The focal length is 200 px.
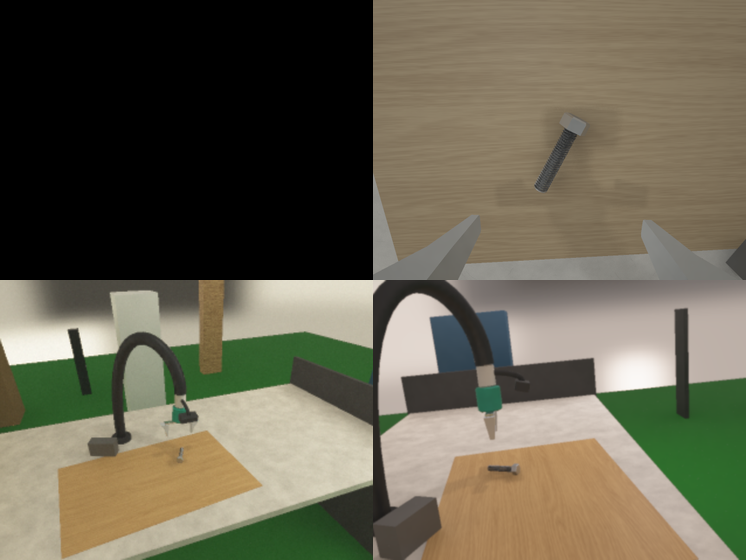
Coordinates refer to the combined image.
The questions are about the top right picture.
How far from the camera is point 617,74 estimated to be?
197 mm

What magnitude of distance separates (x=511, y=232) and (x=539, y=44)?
0.209 m

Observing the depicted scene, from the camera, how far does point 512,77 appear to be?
193 millimetres

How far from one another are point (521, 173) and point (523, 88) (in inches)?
3.57

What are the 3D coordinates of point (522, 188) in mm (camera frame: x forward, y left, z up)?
(224, 41, -54)

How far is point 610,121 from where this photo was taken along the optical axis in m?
0.209

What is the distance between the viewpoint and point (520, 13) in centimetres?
17.9

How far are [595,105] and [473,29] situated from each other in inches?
5.23

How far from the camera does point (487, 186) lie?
22.1cm

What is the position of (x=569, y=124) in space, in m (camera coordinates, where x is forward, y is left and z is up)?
(0.182, -0.009, 0.015)

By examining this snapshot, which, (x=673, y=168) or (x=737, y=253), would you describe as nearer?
(x=673, y=168)

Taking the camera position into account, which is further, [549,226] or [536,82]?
[549,226]

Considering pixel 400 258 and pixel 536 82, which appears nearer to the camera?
pixel 536 82

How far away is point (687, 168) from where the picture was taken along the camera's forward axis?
0.228 metres

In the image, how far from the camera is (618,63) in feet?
0.637

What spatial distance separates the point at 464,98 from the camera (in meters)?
0.196
